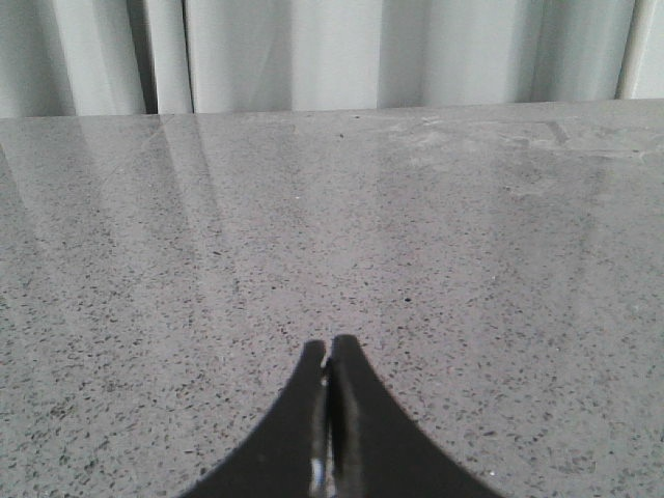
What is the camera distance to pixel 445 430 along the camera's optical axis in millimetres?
197

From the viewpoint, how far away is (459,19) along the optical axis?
60.2 centimetres

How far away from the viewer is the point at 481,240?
329mm

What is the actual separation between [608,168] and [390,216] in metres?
0.21

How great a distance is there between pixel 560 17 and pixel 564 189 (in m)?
0.33

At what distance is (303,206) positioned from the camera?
1.258 feet

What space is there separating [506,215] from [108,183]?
32.4 centimetres

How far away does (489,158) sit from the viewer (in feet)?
1.53

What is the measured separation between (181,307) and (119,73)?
1.484 ft

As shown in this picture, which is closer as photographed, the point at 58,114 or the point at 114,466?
the point at 114,466

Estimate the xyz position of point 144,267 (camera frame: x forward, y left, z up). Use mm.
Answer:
(311, 111, -18)

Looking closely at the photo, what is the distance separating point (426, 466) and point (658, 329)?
0.754 feet

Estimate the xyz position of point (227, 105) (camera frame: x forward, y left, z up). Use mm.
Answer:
(640, 126, 164)

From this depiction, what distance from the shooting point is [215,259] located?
1.037 feet

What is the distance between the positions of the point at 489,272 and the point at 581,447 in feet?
0.40

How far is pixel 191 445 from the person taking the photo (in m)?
0.19

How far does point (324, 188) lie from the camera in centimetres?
41.6

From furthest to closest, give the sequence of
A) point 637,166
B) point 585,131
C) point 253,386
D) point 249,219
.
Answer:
point 585,131
point 637,166
point 249,219
point 253,386

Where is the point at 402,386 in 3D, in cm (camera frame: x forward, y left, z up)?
(21.7, -3.1, -6.3)

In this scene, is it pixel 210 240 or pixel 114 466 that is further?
pixel 210 240

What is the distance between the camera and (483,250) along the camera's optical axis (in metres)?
0.32

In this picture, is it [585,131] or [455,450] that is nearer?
[455,450]

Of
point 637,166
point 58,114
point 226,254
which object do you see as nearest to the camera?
point 226,254
